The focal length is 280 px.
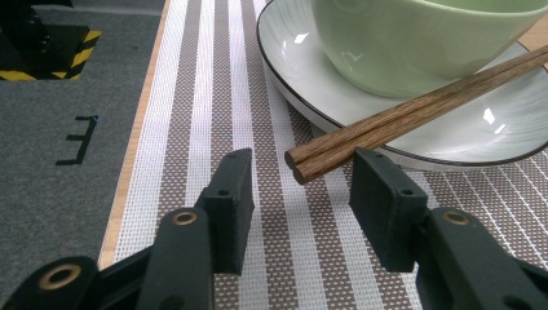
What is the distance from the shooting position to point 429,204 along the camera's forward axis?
0.141m

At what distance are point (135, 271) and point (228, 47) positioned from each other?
17.8cm

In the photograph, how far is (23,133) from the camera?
88.6 centimetres

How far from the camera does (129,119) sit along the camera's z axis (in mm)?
969

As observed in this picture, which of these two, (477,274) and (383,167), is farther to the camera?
(383,167)

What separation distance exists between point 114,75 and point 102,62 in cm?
10.2

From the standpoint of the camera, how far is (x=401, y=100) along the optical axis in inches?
6.81

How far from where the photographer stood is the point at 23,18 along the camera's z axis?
105.0 cm

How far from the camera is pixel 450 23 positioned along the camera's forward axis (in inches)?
4.34

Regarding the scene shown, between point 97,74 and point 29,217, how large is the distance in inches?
23.68

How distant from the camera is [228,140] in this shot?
152mm

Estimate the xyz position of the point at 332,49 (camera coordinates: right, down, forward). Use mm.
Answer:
(32, -58, 155)

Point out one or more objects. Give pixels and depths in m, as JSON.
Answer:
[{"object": "chopsticks", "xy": [388, 122], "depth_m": 0.108}]

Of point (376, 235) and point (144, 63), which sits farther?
point (144, 63)

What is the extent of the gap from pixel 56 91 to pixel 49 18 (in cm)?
54.3

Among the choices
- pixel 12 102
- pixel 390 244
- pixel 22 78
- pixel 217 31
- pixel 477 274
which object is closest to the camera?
pixel 477 274

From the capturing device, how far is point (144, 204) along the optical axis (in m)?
0.124

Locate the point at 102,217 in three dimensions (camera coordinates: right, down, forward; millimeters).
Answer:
(-464, 169, 751)
